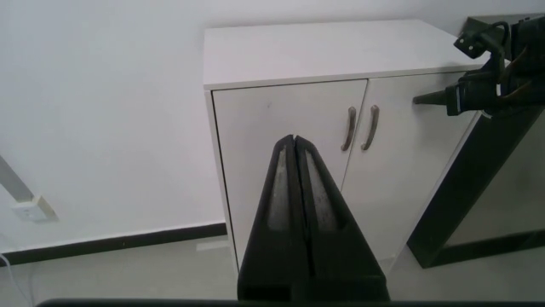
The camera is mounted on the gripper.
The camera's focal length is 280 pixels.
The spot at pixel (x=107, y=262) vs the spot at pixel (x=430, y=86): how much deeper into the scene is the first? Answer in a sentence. How much farther the spot at pixel (x=107, y=262) is than the spot at pixel (x=430, y=86) from the camera: 571 millimetres.
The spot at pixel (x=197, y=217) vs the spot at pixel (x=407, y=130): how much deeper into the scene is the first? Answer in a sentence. How much farther the spot at pixel (x=197, y=217) is than the spot at pixel (x=407, y=130) from the camera: 525 millimetres.
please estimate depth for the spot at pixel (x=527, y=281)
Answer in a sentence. The camera is separated from the spot at pixel (x=527, y=281) by 1086 millimetres.
